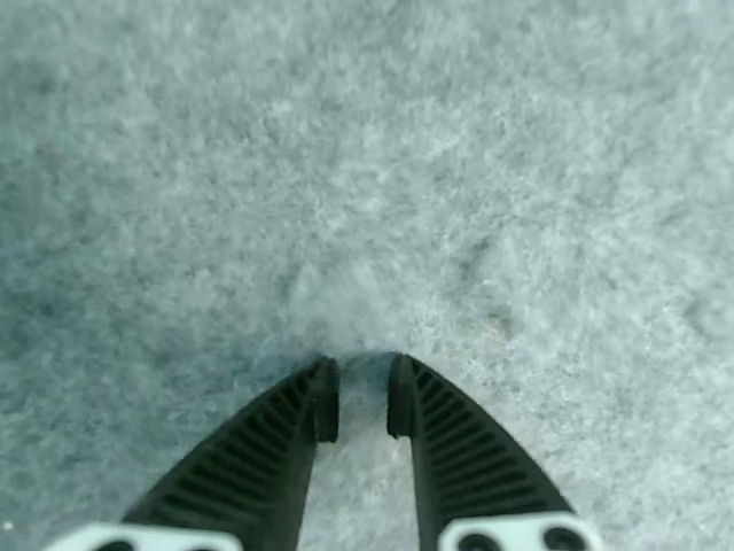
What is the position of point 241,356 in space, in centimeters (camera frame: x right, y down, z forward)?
(-3.1, 1.8, 11.7)

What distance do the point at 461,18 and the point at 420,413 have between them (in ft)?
0.277

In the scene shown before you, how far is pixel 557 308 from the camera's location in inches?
4.85

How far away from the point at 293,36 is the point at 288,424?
80 millimetres

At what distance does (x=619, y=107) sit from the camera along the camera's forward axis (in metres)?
0.119

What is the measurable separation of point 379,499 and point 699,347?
0.087 meters

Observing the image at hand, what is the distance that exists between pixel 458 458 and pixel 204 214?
72 mm

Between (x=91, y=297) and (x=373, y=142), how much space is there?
0.070m

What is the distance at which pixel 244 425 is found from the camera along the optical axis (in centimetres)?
9.5

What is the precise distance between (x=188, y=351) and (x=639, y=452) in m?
0.112

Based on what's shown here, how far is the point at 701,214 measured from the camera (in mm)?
124

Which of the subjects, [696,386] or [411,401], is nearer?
[411,401]

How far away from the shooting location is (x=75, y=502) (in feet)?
0.388

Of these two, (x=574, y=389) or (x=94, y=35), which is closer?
(x=94, y=35)

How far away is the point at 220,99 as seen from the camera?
0.110 meters

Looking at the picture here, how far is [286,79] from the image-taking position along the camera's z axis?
111 millimetres

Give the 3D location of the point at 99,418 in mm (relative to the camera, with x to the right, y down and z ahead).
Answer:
(-62, 32, 116)

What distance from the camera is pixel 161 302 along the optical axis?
0.374ft

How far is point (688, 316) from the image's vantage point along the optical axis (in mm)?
127

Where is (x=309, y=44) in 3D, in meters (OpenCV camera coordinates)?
(-0.015, -0.049, 0.111)

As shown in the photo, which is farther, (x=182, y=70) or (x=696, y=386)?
(x=696, y=386)
